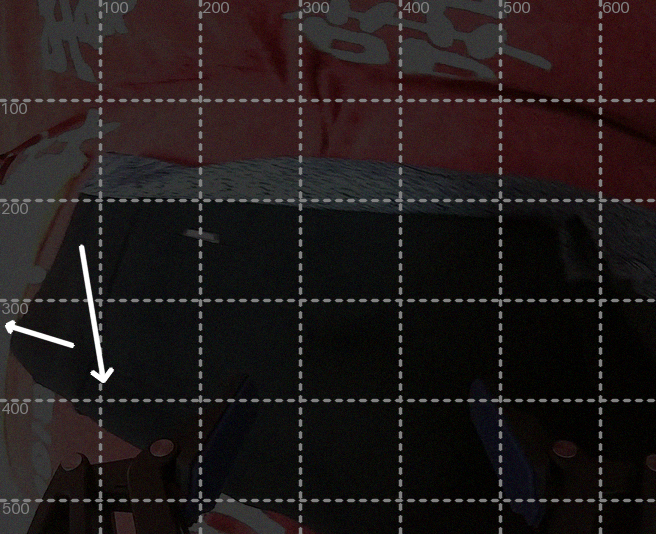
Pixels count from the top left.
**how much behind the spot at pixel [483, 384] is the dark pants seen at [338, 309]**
The gap is 7.3 centimeters.

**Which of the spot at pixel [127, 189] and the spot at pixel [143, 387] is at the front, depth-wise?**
The spot at pixel [143, 387], by the look of it.

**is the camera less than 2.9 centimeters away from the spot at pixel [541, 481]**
No.

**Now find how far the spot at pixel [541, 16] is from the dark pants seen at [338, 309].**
About 21.8 centimeters, straight-line.

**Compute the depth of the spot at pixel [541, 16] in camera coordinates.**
The camera is 14.0 centimeters from the spot at pixel [541, 16].

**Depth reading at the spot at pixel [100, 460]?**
Somewhere near 17.9 centimeters.

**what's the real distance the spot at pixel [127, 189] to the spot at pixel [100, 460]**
The distance is about 19.6 centimeters.

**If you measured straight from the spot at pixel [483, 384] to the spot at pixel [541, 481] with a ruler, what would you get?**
3.9 centimeters or so.

